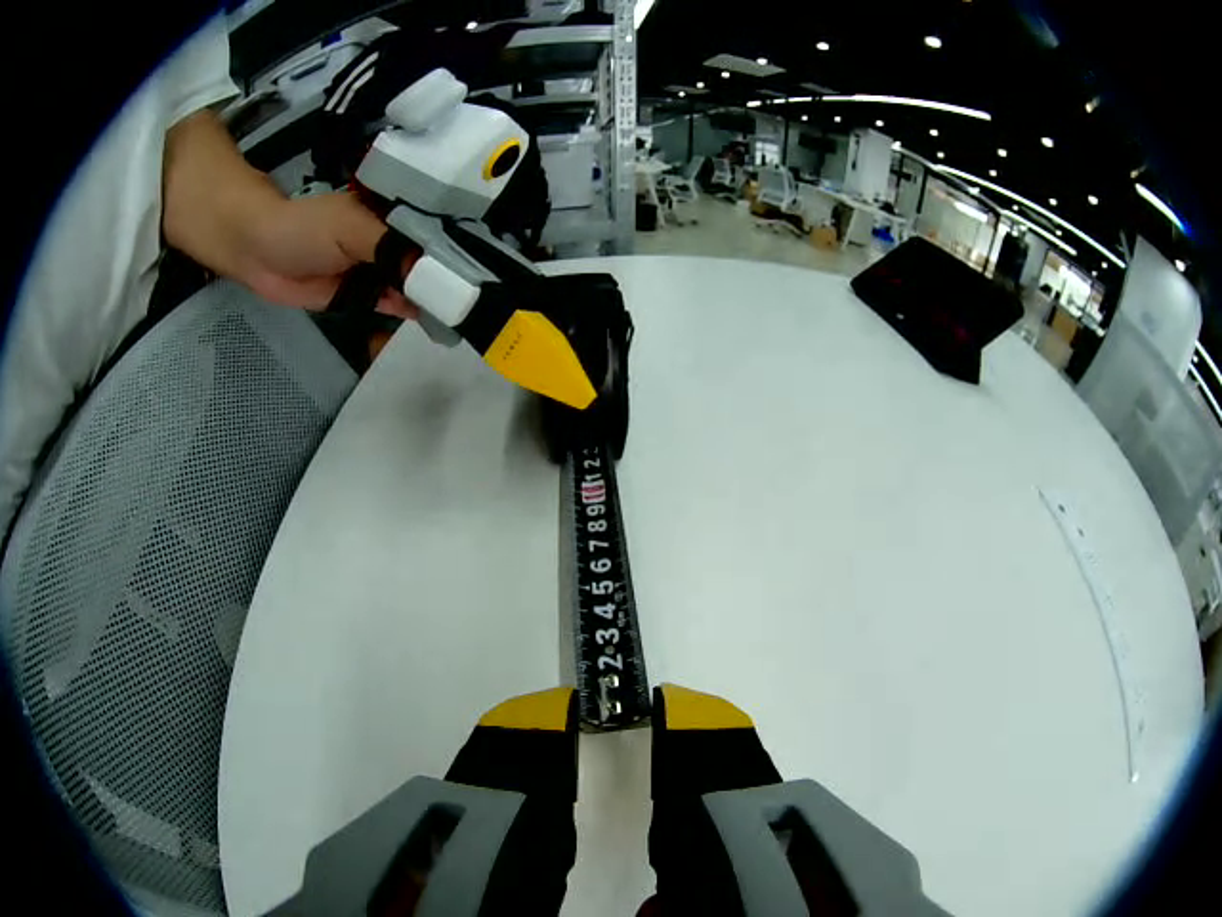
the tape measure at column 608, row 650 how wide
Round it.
2 cm

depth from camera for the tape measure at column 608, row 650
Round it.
12 cm

